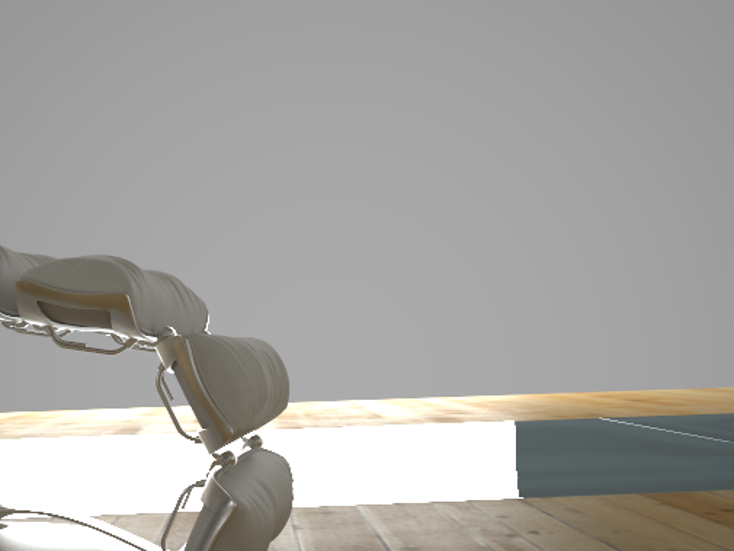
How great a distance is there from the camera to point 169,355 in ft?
4.46

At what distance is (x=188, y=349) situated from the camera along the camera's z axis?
1.34 m

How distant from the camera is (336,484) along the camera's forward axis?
2.66m

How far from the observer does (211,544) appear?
1324 millimetres

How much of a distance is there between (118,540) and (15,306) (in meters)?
0.33

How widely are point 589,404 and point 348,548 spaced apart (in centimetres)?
425

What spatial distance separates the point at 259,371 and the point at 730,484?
1310 mm

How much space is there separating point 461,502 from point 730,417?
2519mm

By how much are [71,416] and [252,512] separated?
5233mm

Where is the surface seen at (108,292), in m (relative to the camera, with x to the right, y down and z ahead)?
(-0.27, 0.02, 1.34)

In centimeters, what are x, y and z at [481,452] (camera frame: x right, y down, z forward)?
(30, 47, 337)

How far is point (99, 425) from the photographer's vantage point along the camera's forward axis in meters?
5.45

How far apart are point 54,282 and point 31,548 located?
361 mm

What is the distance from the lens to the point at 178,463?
3.34 metres

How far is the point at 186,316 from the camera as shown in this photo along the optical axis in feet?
5.61

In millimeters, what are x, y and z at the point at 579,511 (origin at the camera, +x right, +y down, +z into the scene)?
(351, 390, 2129)

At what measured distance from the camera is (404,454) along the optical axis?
3402mm

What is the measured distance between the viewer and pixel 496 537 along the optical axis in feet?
6.10
